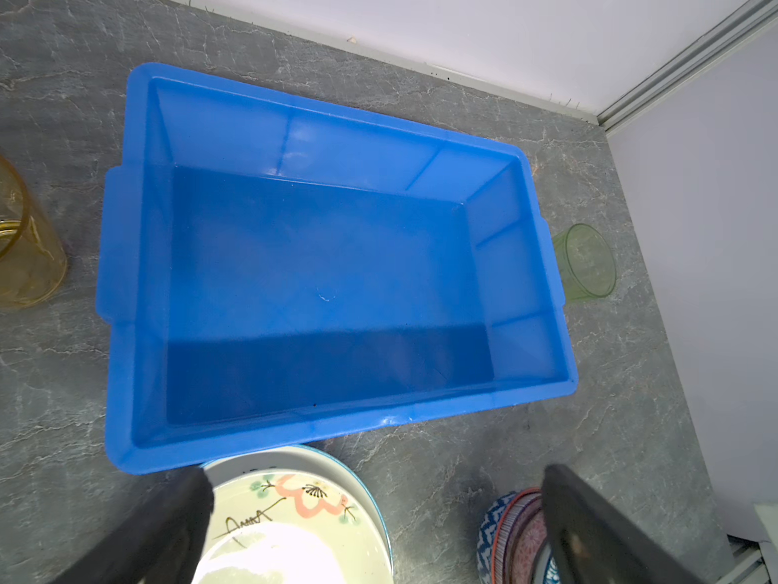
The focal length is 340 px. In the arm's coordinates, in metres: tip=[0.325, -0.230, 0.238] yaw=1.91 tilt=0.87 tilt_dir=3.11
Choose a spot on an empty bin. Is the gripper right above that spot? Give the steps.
Empty bin: pixel (119, 249)
Going straight down, the gripper lands at: (280, 452)
Gap right in the picture ≈ -0.102 m
Gap up in the picture ≈ 0.105 m
Picture right, in the arm's axes = (cos(yaw), sin(yaw)) = (cos(1.91), sin(1.91)) = (-0.333, 0.943)
Picture up, in the arm's axes = (-sin(yaw), cos(yaw)) = (-0.943, -0.333)
Move = gap right * picture right + gap up * picture up = -0.102 * (-0.333, 0.943) + 0.105 * (-0.943, -0.333) = (-0.065, -0.131) m
New position = tip + move = (0.325, -0.230) + (-0.065, -0.131) = (0.260, -0.361) m
Length of the move = sqrt((-0.065)^2 + (-0.131)^2) = 0.146 m
Lined up (within 0.02 m)? 0.146 >= 0.02, so no
